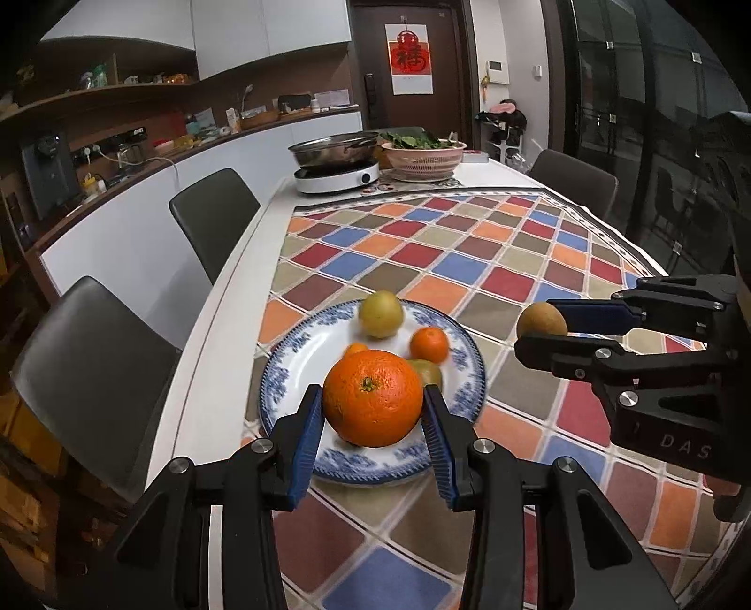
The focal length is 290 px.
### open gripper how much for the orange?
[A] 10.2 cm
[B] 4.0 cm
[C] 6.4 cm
B

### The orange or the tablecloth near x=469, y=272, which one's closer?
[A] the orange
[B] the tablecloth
A

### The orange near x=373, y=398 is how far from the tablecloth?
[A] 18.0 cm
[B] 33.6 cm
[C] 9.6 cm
B

